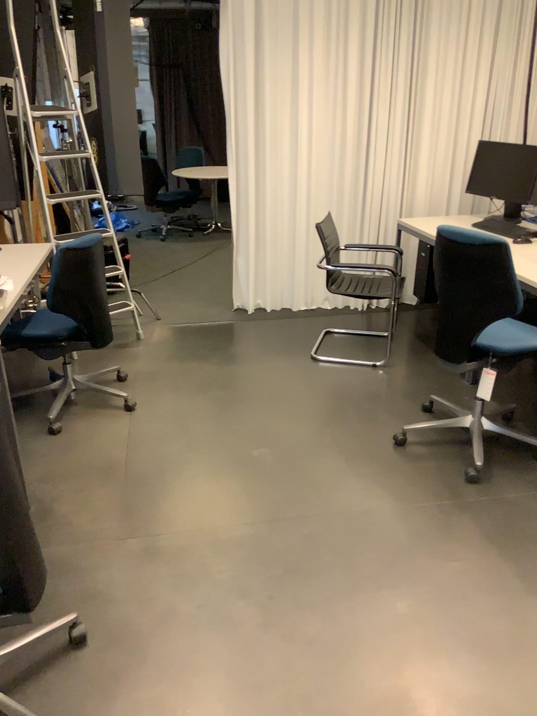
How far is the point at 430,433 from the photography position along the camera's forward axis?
2863 millimetres

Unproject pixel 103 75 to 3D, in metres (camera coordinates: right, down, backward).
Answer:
(-1.07, -1.79, -3.86)

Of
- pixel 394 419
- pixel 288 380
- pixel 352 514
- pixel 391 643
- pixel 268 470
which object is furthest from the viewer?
pixel 288 380

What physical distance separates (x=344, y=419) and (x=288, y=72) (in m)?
2.43

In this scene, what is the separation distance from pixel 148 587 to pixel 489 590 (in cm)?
113

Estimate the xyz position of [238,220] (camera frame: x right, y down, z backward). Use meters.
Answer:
(-0.22, -0.96, -4.39)

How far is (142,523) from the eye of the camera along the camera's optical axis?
229 centimetres

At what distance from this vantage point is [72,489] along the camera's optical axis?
249 cm

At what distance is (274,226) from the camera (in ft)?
14.5

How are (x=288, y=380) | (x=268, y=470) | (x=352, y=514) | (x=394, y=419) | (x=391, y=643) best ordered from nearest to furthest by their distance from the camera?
(x=391, y=643)
(x=352, y=514)
(x=268, y=470)
(x=394, y=419)
(x=288, y=380)

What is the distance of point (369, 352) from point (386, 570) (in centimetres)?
198

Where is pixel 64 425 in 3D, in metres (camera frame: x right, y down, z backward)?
(-1.02, 0.38, -2.98)

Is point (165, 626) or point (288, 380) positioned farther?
point (288, 380)

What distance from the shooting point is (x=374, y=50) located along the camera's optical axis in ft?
13.2

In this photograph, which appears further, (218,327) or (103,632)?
(218,327)

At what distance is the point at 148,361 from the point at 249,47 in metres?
2.17

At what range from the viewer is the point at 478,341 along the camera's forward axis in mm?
2479

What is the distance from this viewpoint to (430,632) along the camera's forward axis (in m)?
1.80

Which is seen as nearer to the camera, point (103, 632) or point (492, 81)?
point (103, 632)

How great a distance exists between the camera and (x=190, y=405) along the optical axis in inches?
126

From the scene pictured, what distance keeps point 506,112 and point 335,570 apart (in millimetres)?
3640

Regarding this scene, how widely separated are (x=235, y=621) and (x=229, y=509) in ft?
1.88

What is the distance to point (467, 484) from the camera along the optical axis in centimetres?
251
